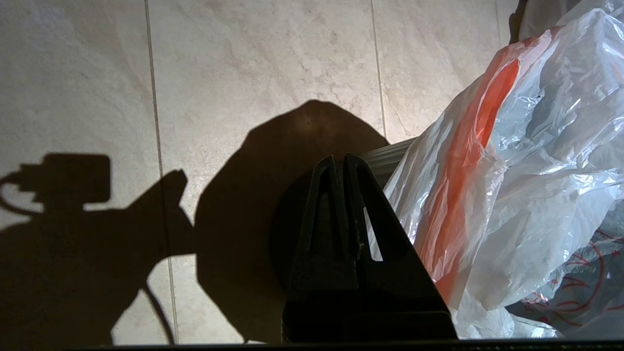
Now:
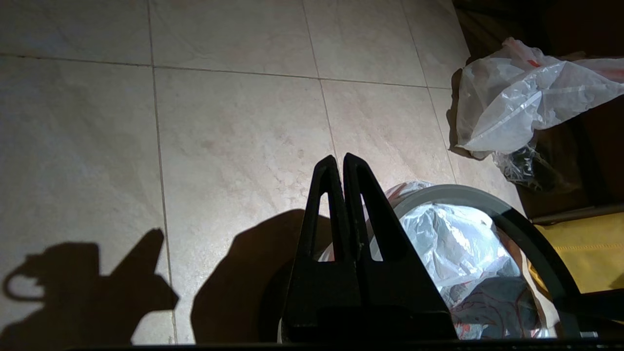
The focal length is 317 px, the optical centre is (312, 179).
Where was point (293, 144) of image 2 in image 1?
[326, 23]
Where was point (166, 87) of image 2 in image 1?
out of view
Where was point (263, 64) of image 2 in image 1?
out of view
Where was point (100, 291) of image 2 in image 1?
[67, 181]
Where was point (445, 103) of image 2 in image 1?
[511, 4]
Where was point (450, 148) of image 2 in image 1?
hidden
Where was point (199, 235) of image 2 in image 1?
[200, 125]
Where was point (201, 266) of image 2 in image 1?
[201, 165]
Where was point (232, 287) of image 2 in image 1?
[239, 195]
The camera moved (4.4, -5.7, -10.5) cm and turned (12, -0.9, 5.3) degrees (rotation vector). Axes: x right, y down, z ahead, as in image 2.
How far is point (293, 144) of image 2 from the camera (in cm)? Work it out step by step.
Match in image 1: (326, 23)
Lens distortion: small
Without the rotation = (326, 23) rotated by (-12, 0.9, -5.3) degrees = (319, 98)
Disparity in y = 98 - 144 = -46 px
Pixels from centre = 98 - 179 = -81 px
Depth = (focal length * move down - pixels from centre * move ahead) / disparity = (317 * (-5.7) - (-81) * (-10.5)) / (-46) = (-1806.9 - 850.5) / (-46) = -2657.4 / (-46) = 57.8 cm
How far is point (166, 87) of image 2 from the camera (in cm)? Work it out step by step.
Match in image 1: out of view, so can't triangulate
Estimated depth: about 51.2 cm
